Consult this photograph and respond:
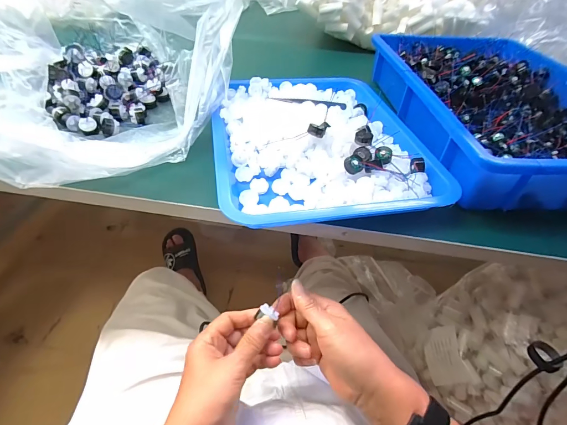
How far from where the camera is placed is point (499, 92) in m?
0.489

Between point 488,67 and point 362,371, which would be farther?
point 488,67

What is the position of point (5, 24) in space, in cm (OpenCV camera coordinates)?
(-29.5, -20.0, 34.4)

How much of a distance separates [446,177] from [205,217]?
280 millimetres

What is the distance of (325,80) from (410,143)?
0.217 meters

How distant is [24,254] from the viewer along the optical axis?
1.161m

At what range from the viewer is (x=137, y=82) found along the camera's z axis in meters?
0.514

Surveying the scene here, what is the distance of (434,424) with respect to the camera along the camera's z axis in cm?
27.3

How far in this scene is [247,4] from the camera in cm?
97.2

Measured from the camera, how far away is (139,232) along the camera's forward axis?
4.193 feet

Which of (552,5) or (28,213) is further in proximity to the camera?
(28,213)

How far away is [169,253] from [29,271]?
0.593 meters

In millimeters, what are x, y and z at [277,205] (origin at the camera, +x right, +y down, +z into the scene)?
(-7, -7, 340)

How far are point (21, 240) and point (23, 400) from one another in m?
0.558

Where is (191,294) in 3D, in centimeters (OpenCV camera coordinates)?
(-16.1, 14.3, 56.8)

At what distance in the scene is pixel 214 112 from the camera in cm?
43.8

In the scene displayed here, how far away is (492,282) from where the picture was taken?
1.864 feet

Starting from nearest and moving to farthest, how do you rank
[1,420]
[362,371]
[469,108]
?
1. [362,371]
2. [469,108]
3. [1,420]

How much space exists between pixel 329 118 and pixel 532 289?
41.5 cm

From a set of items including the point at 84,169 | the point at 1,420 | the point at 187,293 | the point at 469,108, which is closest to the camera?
the point at 84,169

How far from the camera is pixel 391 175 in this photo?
36.7cm

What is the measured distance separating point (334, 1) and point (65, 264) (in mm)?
1235

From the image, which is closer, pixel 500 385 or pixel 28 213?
pixel 500 385
